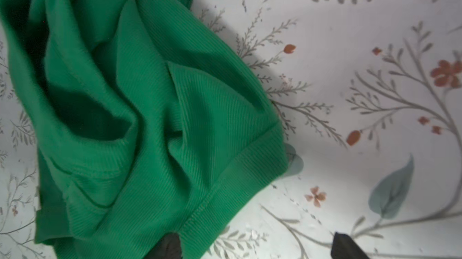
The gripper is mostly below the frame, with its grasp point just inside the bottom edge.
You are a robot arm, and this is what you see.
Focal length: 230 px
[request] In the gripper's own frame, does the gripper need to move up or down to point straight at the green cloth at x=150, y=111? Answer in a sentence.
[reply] To aim directly at the green cloth at x=150, y=111, the end effector must shift, in its own frame, up.
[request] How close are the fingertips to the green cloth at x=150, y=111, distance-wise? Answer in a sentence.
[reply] The gap from the gripper tips to the green cloth is around 93 millimeters.
